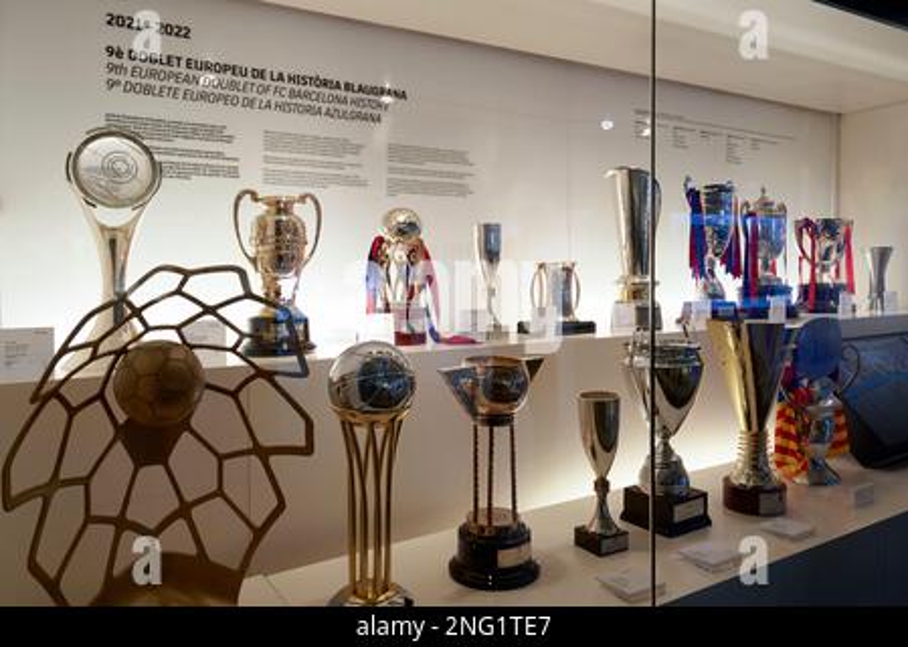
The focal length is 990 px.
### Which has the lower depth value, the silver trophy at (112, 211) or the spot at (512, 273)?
The silver trophy at (112, 211)

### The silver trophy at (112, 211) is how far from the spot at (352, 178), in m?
Approx. 0.734 metres

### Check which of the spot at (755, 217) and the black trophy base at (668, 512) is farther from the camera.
The spot at (755, 217)

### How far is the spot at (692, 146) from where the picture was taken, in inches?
Approx. 112.8 inches

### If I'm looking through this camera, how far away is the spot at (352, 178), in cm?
Approx. 272.8 centimetres

